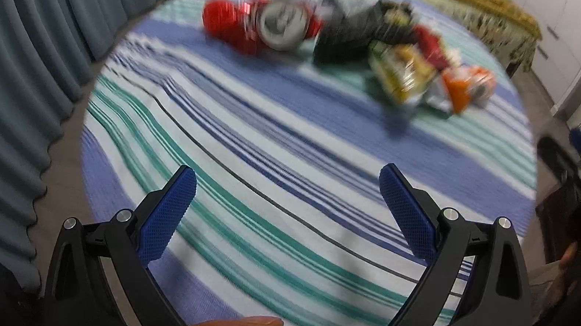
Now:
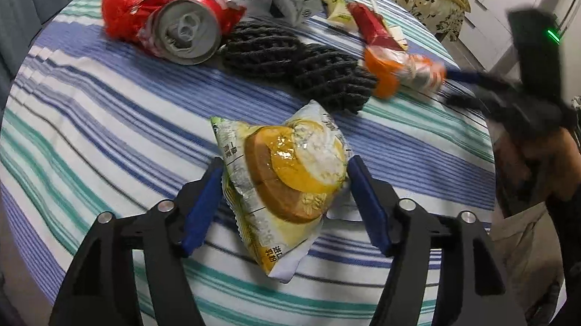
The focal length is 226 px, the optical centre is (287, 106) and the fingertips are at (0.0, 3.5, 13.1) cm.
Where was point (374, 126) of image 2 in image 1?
[424, 134]
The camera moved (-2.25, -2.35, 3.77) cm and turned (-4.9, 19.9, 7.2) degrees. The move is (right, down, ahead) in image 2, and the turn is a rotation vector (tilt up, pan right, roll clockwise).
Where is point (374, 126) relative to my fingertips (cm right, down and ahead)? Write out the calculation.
In image 1: (424, 134)
Lens distortion: too large to triangulate
Estimated depth ≈ 18.5 cm
Right of the camera ≈ 7.6 cm
Down from the camera ≈ 1.8 cm
From the fingertips = (right, down, depth) - fingertips = (7.6, 1.8, 18.5) - (0.0, 3.5, 13.1) = (7.6, -1.7, 5.4) cm
Would the fingertips close on that exact spot? no
